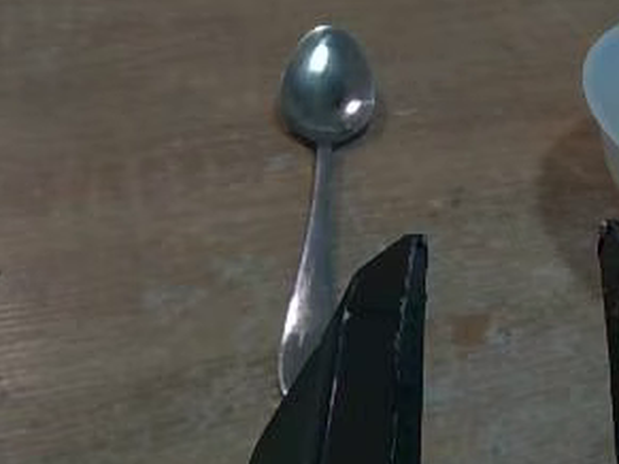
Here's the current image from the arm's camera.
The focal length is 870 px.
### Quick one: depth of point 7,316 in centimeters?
Point 7,316 sits about 26.5 centimeters away.

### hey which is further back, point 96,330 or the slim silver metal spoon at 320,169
My answer is the slim silver metal spoon at 320,169.

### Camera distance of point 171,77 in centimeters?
36.4 centimeters from the camera.

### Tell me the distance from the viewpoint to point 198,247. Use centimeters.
Maybe 28.6 centimeters.

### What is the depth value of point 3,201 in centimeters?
Depth: 30.4 centimeters.

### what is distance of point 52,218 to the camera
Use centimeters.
It's about 29.7 centimeters away.

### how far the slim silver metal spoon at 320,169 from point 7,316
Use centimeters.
Somewhere around 10.9 centimeters.

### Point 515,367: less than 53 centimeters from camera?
yes

